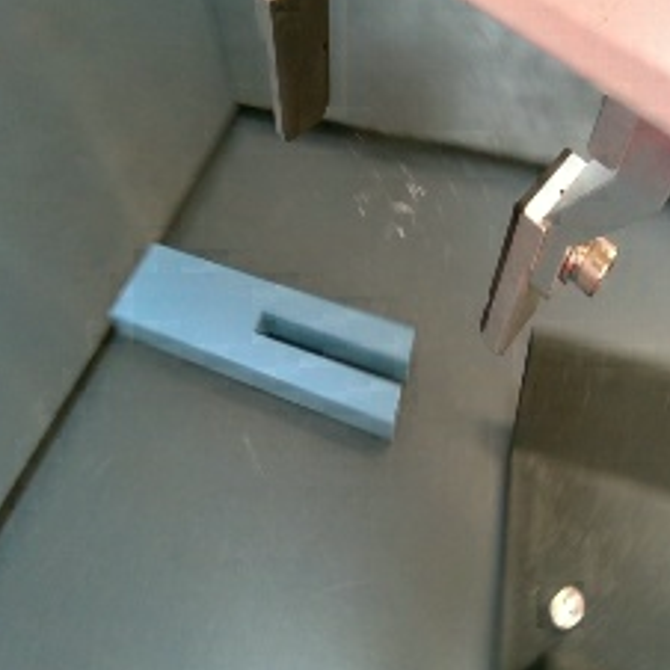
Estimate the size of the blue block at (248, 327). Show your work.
Physical size ≈ 14.7 cm
Edges: (128, 282), (398, 383)
Apparent size = √((398 - 128)² + (383 - 282)²) = 288 px
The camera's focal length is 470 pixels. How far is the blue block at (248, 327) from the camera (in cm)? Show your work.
Distance = focal length · physical size / apparent size = 470 · 14.7 / 288 = 24.0 cm
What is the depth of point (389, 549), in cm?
19.1
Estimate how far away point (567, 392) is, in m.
0.195
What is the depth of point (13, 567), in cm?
19.2
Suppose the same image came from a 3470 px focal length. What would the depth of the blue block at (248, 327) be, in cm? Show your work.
Distance = focal length · physical size / apparent size = 3470 · 14.7 / 288 = 177.1 cm
